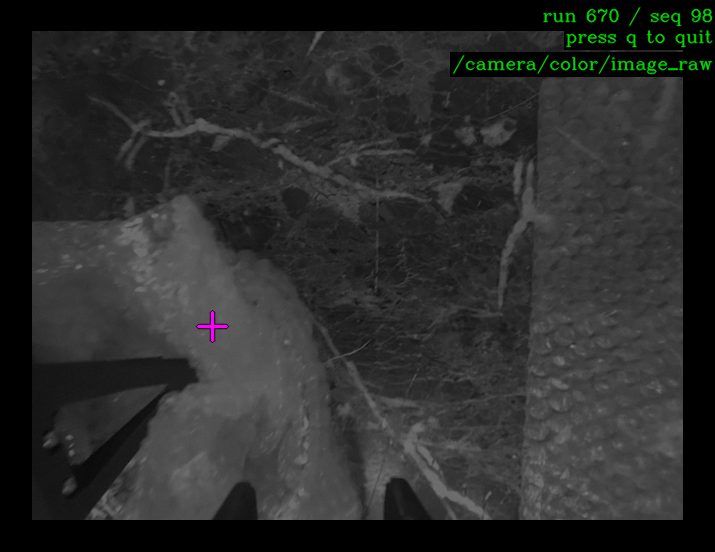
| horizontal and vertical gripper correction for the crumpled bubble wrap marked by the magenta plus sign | left: 52 millimetres, up: 5 millimetres |
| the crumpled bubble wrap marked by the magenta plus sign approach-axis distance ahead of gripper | 80 millimetres |
